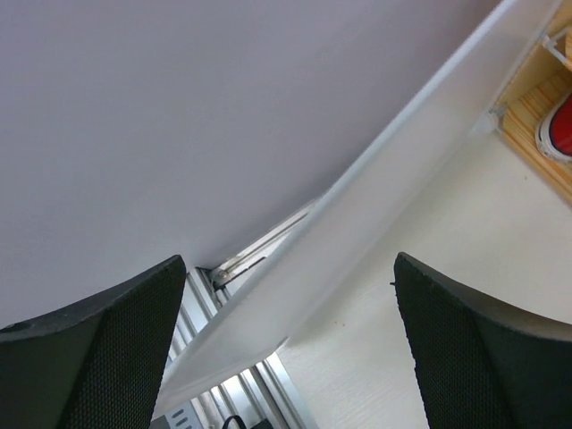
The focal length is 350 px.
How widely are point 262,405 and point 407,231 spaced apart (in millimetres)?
284

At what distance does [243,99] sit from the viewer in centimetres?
26.2

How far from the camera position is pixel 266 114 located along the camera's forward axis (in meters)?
0.29

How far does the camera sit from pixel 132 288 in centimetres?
10.3

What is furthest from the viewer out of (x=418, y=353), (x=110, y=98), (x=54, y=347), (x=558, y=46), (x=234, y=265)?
(x=234, y=265)

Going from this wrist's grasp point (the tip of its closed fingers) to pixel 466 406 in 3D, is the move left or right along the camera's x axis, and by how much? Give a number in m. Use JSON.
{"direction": "right", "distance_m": 0.045}

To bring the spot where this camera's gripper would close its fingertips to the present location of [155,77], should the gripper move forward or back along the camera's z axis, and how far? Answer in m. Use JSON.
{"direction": "forward", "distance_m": 0.052}

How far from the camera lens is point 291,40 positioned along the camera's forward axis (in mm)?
239

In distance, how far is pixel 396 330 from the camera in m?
0.43

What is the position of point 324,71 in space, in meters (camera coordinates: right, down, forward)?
(0.028, -0.120, 0.291)

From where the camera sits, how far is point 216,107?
0.25 metres

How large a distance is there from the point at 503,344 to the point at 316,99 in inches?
11.03

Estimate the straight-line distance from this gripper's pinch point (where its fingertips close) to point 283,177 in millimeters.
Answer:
273

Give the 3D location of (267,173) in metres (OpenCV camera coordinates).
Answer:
(-0.025, -0.046, 0.383)

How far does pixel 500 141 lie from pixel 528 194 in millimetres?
77

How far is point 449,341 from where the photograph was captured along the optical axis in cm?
9.6

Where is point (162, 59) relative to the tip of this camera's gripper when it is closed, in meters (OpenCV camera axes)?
(-0.071, -0.106, 0.045)

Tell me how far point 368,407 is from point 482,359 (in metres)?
0.39

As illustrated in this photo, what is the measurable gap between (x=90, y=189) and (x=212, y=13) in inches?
5.85

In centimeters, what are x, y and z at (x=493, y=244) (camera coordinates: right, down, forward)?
(25.0, 3.5, 42.9)

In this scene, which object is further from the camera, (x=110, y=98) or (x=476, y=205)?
(x=476, y=205)

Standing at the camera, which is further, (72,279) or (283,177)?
(283,177)

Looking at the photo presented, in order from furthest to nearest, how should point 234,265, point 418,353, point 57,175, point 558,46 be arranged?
point 234,265 > point 558,46 > point 57,175 > point 418,353

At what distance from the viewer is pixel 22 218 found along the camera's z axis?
0.775ft

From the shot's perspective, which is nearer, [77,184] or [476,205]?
[77,184]

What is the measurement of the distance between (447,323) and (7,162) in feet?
0.77

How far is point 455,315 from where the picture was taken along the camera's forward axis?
92 mm
